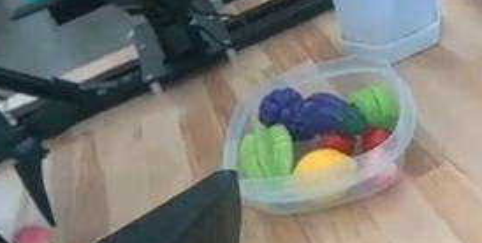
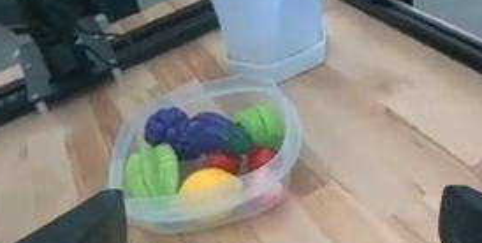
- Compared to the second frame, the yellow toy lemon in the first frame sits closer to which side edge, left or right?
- right
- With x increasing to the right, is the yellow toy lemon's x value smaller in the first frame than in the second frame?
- no
